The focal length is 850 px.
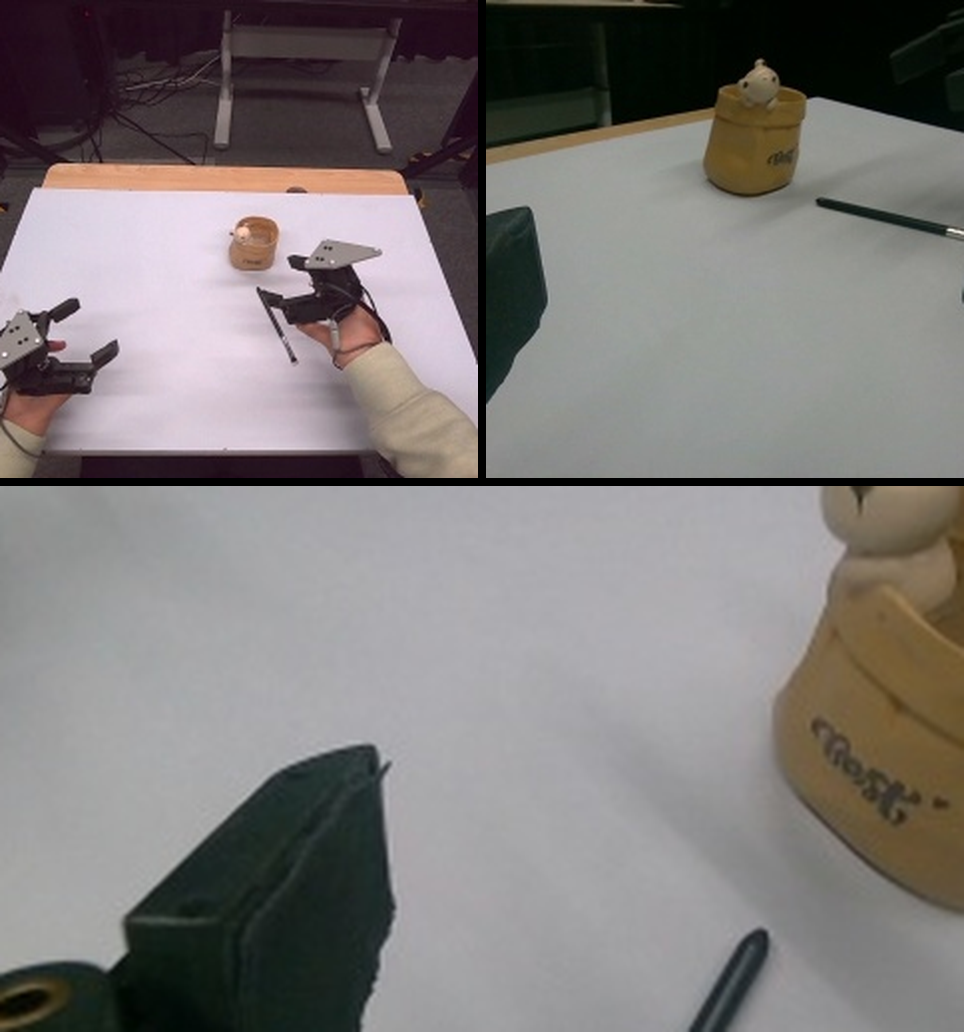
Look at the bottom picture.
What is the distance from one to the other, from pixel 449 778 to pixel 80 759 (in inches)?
4.23

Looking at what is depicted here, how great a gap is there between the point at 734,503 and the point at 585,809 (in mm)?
161

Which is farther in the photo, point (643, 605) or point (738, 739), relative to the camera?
point (643, 605)

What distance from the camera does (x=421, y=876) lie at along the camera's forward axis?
0.23 m

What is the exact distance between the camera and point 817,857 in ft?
0.71

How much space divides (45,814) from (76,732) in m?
0.03

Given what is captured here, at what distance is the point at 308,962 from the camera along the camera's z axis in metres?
0.07

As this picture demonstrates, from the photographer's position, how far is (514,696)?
26.6 cm

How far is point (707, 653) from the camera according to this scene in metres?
0.27

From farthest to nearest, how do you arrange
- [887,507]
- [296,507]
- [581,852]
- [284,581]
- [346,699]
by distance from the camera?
1. [296,507]
2. [284,581]
3. [346,699]
4. [581,852]
5. [887,507]

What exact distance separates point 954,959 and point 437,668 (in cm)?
17.1

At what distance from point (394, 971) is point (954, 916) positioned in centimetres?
13.9

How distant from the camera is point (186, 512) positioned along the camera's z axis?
0.35 meters

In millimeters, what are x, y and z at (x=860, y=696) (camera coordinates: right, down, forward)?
(85, -14, 181)

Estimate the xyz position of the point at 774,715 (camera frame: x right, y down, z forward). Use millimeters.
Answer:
(82, -12, 230)

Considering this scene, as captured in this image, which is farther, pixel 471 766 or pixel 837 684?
pixel 471 766

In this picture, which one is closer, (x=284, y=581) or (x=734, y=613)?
(x=734, y=613)

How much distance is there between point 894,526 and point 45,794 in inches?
9.13

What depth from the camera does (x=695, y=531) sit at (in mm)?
313

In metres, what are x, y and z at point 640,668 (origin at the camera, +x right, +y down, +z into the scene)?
(0.051, -0.029, 0.268)

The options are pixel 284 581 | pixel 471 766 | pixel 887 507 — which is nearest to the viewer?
pixel 887 507

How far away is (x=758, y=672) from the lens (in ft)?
0.86

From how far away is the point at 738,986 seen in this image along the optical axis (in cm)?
19.1
